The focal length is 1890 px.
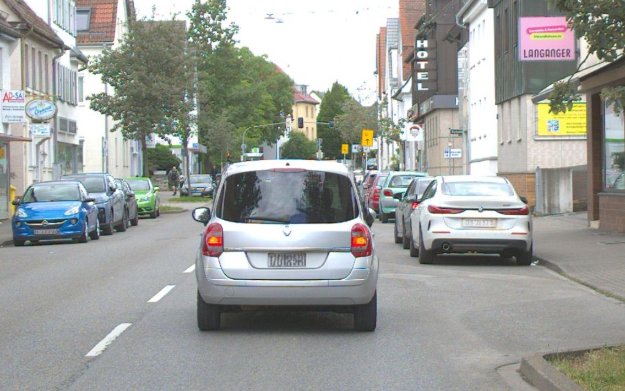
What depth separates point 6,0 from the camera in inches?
2483

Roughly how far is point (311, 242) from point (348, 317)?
3.49 ft

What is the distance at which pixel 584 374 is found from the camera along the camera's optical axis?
14.0 metres

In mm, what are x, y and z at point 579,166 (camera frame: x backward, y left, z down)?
(-54548, -7716, -835)

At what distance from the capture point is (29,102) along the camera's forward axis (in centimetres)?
5871

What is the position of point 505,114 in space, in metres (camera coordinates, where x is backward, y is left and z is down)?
(-66.01, -6.75, -2.82)

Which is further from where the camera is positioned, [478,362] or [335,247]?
[335,247]

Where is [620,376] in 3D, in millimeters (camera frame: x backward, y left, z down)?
(-13797, -2256, 1318)

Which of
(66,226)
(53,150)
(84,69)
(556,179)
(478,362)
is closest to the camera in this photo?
(478,362)

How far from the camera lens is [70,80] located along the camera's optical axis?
7078cm

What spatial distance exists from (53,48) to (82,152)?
312 inches

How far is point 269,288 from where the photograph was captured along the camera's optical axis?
16346 millimetres

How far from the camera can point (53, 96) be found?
6339 centimetres

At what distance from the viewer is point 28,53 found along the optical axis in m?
59.9

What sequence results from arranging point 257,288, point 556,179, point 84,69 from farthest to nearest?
1. point 84,69
2. point 556,179
3. point 257,288

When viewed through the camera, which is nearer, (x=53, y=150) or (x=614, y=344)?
(x=614, y=344)

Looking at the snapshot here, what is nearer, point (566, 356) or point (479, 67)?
point (566, 356)

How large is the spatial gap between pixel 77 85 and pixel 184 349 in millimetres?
57508

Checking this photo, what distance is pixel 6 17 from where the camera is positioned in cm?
5649

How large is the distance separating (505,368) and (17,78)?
4539 centimetres

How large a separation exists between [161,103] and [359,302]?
186 feet

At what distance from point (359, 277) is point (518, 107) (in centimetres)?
4565

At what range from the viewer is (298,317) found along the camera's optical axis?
673 inches
